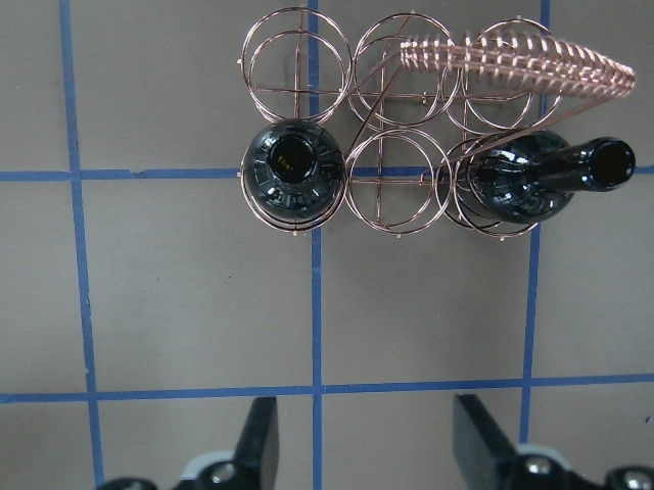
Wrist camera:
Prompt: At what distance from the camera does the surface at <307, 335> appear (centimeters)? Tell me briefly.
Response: Roughly 51.8 centimeters.

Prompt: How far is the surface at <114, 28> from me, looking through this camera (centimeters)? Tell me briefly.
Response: Maybe 46.3 centimeters.

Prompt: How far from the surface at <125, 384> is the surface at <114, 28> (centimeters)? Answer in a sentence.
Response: My estimate is 37.0 centimeters.

